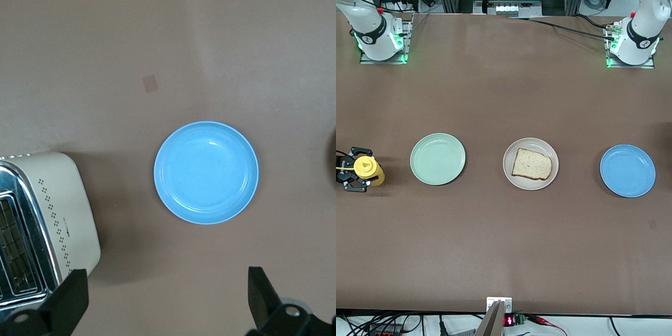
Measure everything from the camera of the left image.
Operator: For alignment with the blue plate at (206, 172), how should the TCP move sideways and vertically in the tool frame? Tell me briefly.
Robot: Approximately 4.7 centimeters right and 2.8 centimeters up.
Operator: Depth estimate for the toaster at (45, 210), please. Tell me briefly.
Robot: The toaster at (45, 210) sits about 38.7 centimeters away.
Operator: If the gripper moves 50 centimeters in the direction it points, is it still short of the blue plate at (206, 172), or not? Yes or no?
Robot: no
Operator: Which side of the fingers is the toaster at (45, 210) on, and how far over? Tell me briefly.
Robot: I'd say 19.3 centimeters left.
